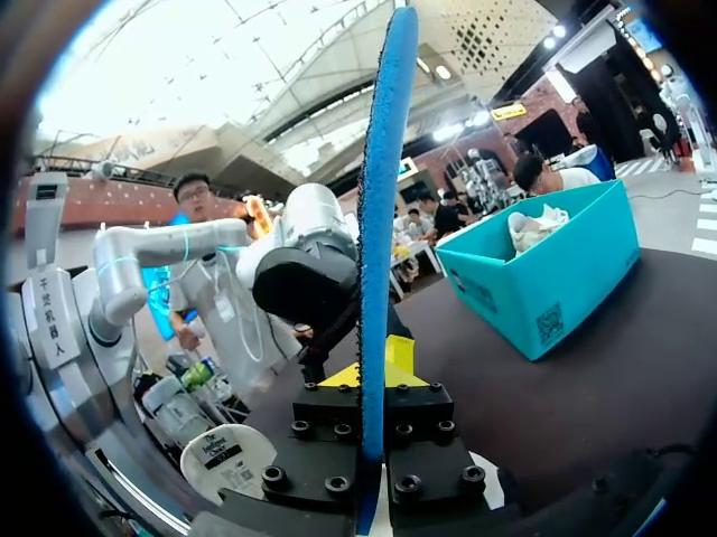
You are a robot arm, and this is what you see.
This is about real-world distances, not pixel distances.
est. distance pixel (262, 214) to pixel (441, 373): 17 ft
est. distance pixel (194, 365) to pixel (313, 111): 19 ft
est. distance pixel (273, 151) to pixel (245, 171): 3 ft
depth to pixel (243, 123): 12 ft
